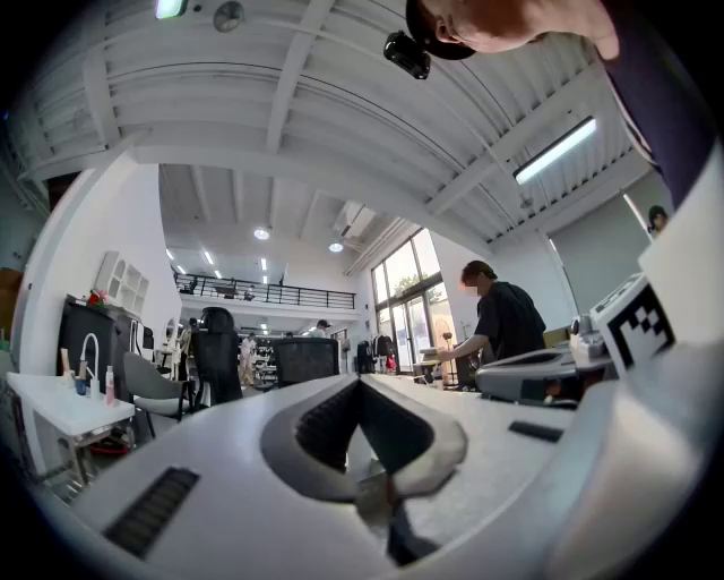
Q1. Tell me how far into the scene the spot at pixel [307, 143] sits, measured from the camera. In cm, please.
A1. It's roughly 125.4 centimetres from the lens.

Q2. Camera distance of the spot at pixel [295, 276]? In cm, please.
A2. The depth is 616.4 centimetres.

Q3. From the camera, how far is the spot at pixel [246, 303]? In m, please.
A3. I'd say 4.921 metres.

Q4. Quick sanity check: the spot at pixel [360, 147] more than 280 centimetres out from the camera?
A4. no

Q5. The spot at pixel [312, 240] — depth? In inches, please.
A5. Roughly 258.1 inches.

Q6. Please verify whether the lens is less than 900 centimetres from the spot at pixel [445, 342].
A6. yes

